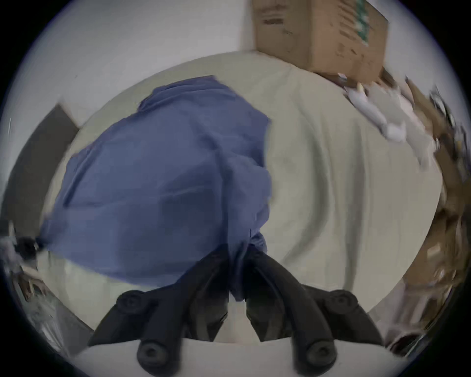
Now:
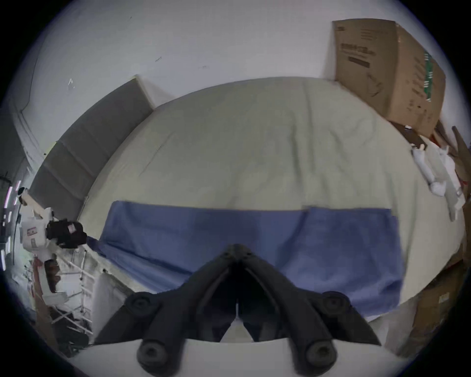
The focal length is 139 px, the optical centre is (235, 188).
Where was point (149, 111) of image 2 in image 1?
[75, 131]
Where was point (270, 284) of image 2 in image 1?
on the gripper
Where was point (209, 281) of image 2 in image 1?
on the gripper
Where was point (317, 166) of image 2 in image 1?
[170, 148]
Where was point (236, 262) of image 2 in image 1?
on the gripper
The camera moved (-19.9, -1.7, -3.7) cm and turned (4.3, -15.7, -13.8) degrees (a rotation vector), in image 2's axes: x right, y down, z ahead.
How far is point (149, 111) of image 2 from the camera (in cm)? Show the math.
In image 1: (75, 131)
Lens distortion: too large to triangulate
Estimated depth ≈ 91.7 cm
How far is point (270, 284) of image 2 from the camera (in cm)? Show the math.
In image 1: it moves with the camera, so can't triangulate
Estimated depth ≈ 5.5 cm
